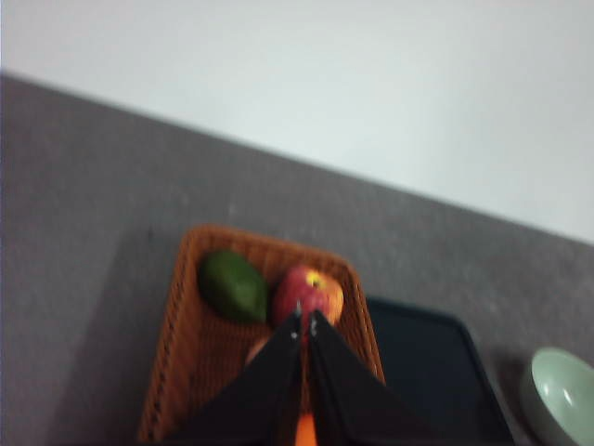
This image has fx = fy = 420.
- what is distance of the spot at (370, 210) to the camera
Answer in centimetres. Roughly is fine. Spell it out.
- seventy-three centimetres
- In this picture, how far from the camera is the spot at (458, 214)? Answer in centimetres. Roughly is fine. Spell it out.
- eighty-six centimetres
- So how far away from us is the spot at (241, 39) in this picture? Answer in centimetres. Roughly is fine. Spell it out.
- sixty-three centimetres
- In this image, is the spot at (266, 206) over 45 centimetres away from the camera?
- yep
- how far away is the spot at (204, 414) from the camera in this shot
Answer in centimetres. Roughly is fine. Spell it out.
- eight centimetres
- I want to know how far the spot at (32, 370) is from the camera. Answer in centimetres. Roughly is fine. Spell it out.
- thirty-four centimetres
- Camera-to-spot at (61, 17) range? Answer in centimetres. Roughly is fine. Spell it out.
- fifty-eight centimetres
